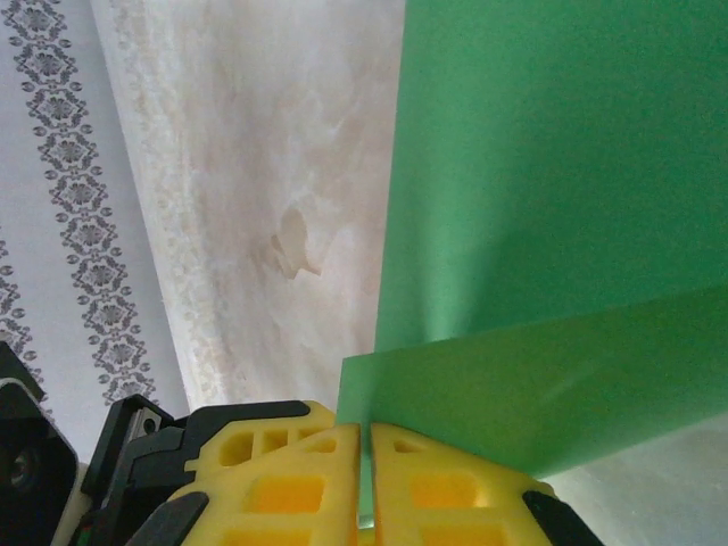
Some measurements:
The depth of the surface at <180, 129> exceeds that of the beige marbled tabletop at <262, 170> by 115 millimetres.
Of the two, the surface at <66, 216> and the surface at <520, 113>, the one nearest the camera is the surface at <520, 113>.
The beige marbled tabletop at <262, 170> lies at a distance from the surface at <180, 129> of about 153 millimetres.
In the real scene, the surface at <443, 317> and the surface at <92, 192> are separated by 686 millimetres, point to point.
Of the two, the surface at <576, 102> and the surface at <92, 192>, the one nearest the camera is the surface at <576, 102>.
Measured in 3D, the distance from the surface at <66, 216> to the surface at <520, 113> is 710 millimetres.
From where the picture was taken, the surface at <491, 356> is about 79 millimetres away.
